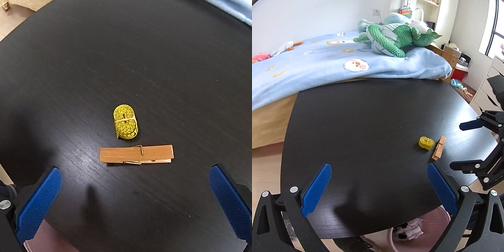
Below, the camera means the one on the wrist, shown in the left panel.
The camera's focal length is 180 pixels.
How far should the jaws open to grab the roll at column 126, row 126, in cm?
Roughly 2.0 centimetres.

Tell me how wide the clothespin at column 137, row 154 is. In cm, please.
roughly 1.5 centimetres

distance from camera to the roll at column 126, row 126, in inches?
I'd say 6.0 inches.

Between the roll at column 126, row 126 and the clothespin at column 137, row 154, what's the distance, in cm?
2.7 centimetres or so.

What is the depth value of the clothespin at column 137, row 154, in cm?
It's roughly 14.4 centimetres from the lens.

